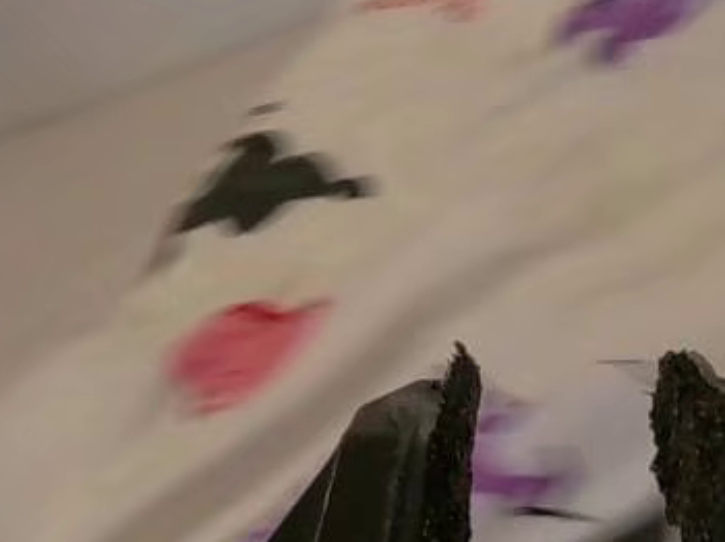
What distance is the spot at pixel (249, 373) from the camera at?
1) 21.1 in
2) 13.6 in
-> 2
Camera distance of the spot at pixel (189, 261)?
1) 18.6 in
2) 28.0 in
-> 1
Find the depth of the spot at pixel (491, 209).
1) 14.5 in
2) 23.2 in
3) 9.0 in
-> 1
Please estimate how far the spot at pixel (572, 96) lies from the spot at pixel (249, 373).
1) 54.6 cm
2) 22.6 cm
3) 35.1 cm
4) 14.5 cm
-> 2
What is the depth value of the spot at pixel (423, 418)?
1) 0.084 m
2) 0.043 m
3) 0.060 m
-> 1
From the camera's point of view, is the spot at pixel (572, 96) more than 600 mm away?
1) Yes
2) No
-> 2
